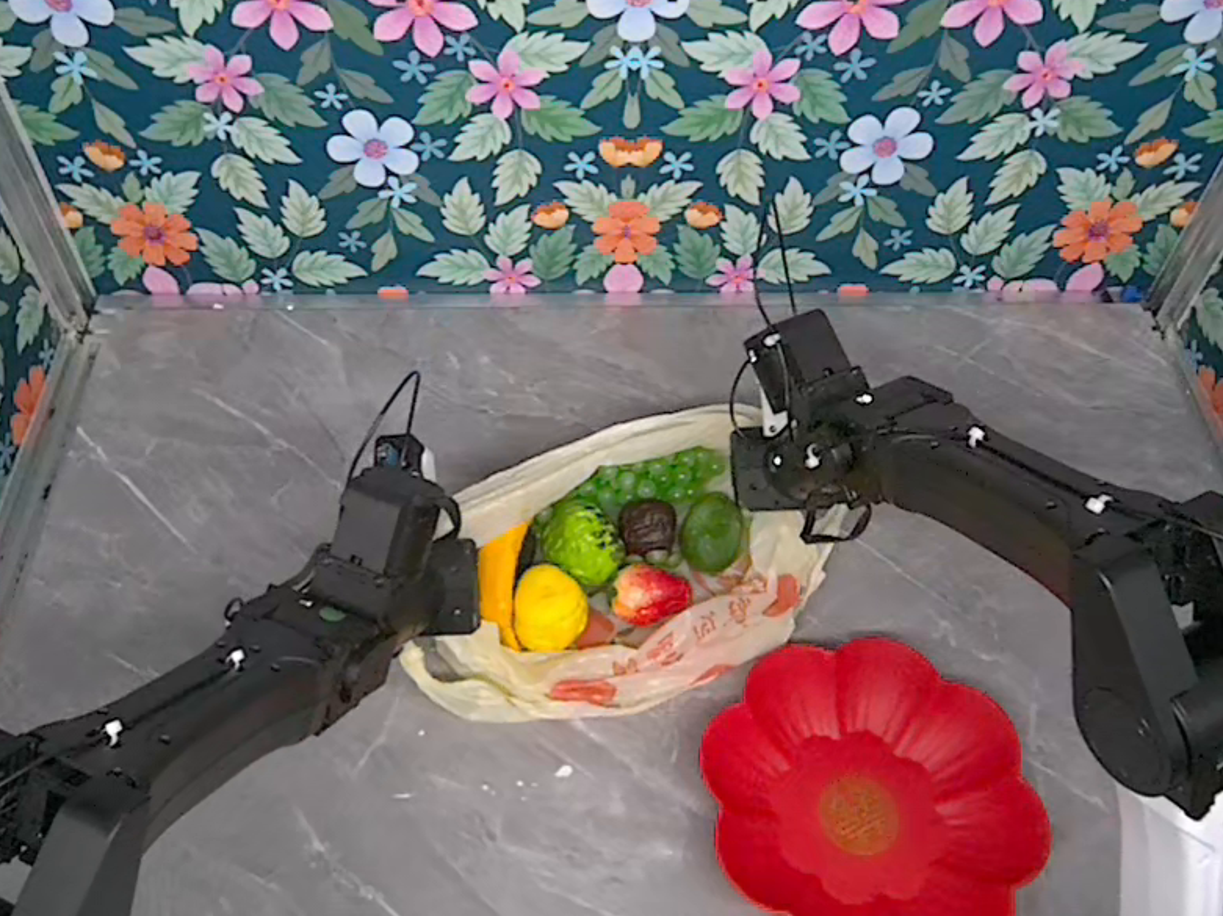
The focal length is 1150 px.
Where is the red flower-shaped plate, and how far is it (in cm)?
(876, 802), 89.1 cm
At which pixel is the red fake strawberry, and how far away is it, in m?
(645, 594), 0.963 m
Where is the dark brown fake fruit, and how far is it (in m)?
(650, 528), 0.997 m
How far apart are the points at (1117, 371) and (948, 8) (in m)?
0.432
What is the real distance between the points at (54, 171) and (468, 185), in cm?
41.1
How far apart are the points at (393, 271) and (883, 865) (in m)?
0.754
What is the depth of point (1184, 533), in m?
0.575
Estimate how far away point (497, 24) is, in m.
1.021
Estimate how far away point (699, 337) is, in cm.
121.1
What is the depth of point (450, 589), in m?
0.827
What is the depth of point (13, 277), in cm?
116.8
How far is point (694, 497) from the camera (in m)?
1.041
